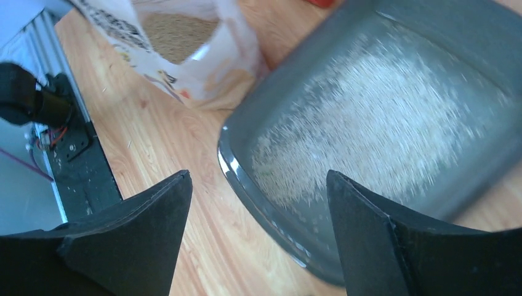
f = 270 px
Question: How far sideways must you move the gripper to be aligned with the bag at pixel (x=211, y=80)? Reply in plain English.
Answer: Roughly 0.05 metres to the left for the bag.

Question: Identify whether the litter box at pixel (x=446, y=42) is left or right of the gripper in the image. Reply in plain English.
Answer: Going by the photo, right.

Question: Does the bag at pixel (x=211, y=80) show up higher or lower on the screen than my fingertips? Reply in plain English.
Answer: The bag at pixel (x=211, y=80) is higher in the picture.

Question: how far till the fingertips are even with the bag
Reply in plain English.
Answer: It's 0.18 metres.

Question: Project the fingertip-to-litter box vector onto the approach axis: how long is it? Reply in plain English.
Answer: The litter box: 0.23 metres.

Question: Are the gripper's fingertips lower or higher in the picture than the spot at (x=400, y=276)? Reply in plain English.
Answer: In the picture, the gripper's fingertips appear higher than the spot at (x=400, y=276).

